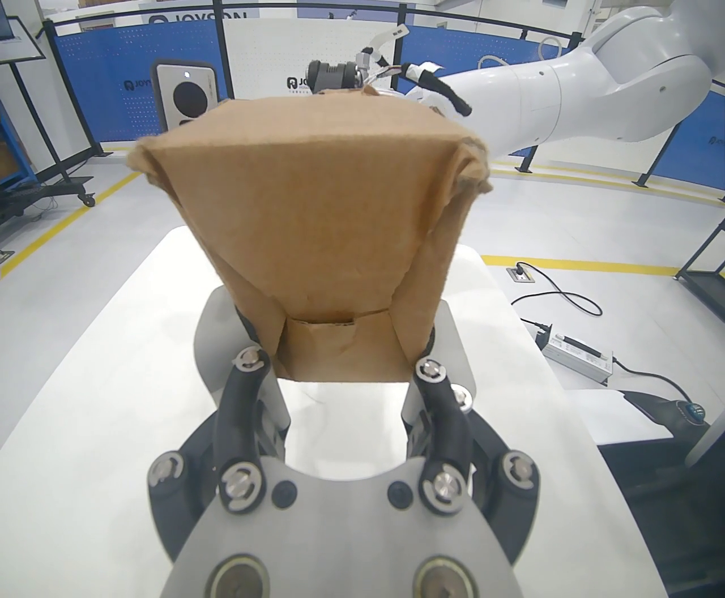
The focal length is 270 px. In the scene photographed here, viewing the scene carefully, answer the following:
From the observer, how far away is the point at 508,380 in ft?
1.05

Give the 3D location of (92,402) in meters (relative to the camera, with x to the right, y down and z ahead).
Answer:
(-0.262, 0.101, 0.263)

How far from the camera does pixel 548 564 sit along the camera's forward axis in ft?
0.61

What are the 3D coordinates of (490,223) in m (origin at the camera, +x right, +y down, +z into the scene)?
(1.025, -0.572, 1.895)

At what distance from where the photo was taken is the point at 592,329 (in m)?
1.21

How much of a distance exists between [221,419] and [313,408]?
21.6 centimetres

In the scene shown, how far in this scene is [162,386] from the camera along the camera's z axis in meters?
0.28

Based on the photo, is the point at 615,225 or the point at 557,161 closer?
the point at 615,225

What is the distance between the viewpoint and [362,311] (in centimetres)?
9.3

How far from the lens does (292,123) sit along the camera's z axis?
0.06 metres

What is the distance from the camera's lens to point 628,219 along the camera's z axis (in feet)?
6.76

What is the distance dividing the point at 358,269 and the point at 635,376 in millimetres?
1550

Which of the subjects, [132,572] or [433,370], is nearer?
[433,370]

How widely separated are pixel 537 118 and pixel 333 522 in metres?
0.32

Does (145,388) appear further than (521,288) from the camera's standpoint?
No

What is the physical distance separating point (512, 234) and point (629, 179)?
92.87 inches

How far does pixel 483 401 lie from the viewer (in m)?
0.30

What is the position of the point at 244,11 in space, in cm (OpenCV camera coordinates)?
(-78.8, -226.5, 191.6)

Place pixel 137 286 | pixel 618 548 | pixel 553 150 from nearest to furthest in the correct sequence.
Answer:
pixel 618 548 < pixel 137 286 < pixel 553 150

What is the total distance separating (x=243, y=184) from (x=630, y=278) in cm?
224.4

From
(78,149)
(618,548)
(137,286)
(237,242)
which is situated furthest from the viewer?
(78,149)

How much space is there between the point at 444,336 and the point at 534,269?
1.78 metres

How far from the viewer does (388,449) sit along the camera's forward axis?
0.25 m
